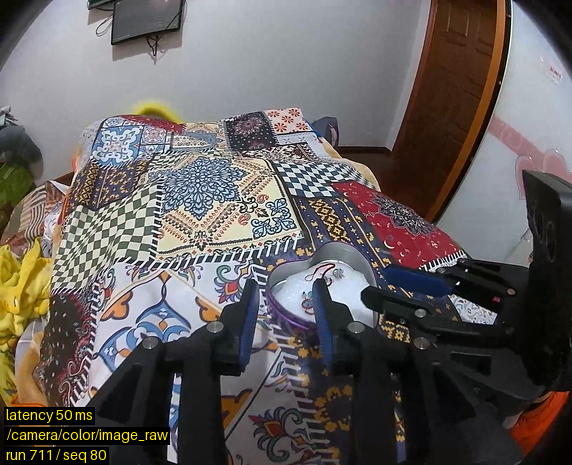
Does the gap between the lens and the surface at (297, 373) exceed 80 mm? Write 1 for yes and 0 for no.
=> 1
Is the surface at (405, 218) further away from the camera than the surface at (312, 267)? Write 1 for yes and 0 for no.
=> 1
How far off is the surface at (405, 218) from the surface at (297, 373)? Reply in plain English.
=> Best guess: 264 mm.
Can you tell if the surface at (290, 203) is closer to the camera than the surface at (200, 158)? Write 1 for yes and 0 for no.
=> 1
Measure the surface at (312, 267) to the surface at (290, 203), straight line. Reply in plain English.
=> Estimated: 105 mm.
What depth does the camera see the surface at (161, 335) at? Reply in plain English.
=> That's 141 mm.
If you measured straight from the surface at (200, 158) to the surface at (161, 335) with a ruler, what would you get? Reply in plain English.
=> The distance is about 281 mm.
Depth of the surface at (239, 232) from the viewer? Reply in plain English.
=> It's about 251 mm away.
